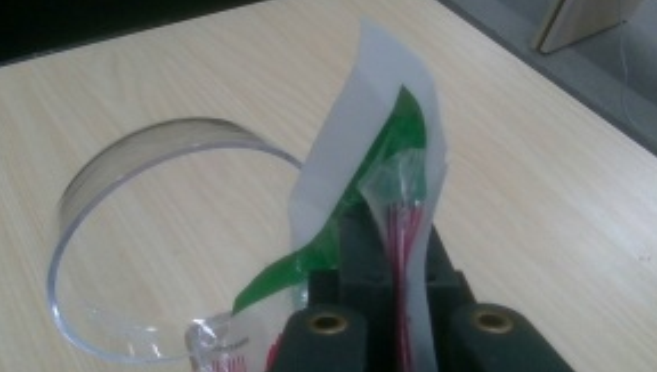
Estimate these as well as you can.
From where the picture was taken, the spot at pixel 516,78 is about 473mm away.
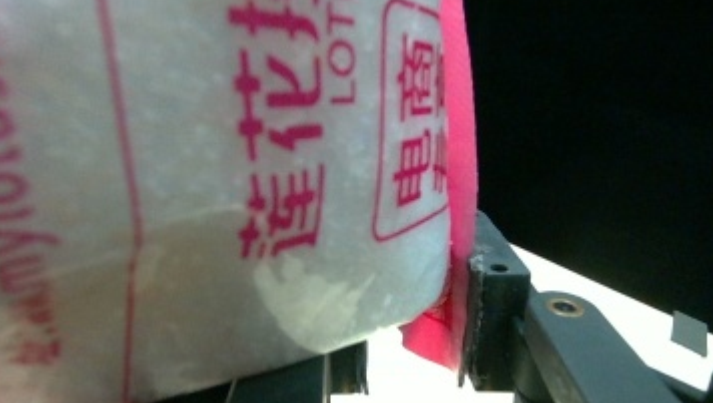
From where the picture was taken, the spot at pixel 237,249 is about 61mm away.
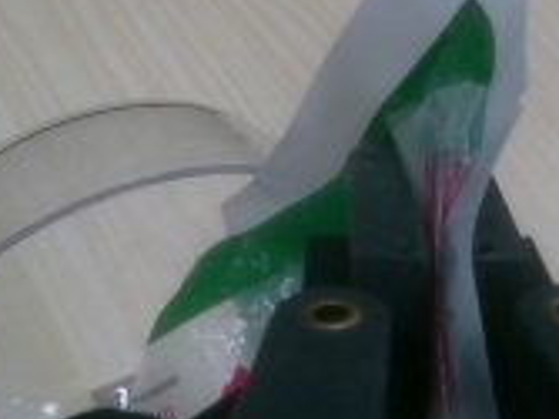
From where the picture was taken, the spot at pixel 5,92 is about 317mm away.
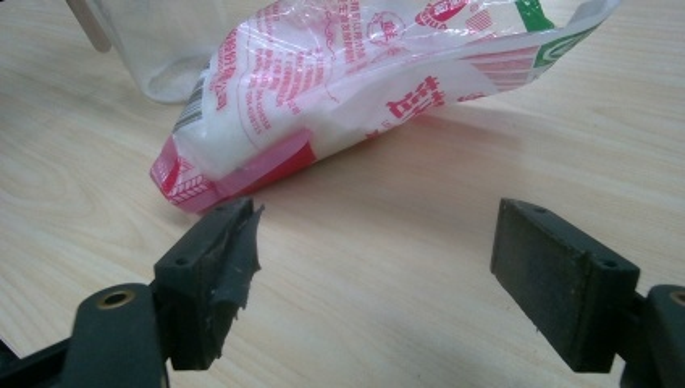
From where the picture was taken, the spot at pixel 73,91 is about 285mm away.
